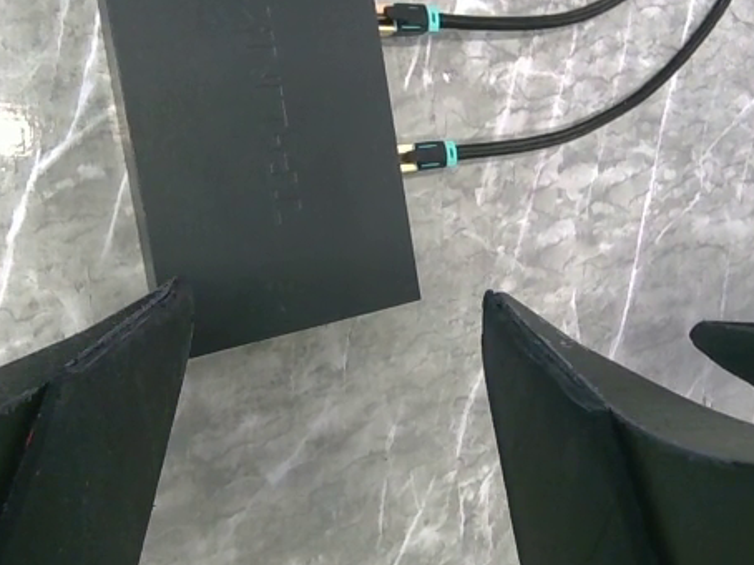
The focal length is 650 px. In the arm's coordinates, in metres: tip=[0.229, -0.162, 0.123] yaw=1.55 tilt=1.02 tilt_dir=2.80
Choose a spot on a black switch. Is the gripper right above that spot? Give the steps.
Black switch: at (249, 105)
Going straight down, the gripper lands at: (231, 288)
Offset right in the picture ~ 0.005 m
Offset up in the picture ~ 0.065 m
Picture right, in the arm's axes = (cos(yaw), sin(yaw)) = (cos(1.55), sin(1.55)) = (0.021, 1.000)
Picture up, in the arm's axes = (-sin(yaw), cos(yaw)) = (-1.000, 0.021)
Move = offset right * picture right + offset up * picture up = 0.005 * (0.021, 1.000) + 0.065 * (-1.000, 0.021) = (-0.065, 0.006) m
Goal = tip + move = (0.229, -0.162) + (-0.065, 0.006) = (0.164, -0.156) m
Length of the move = sqrt((-0.065)**2 + 0.006**2) = 0.065 m
Lined up (within 0.02 m)? 0.065 >= 0.02, so no
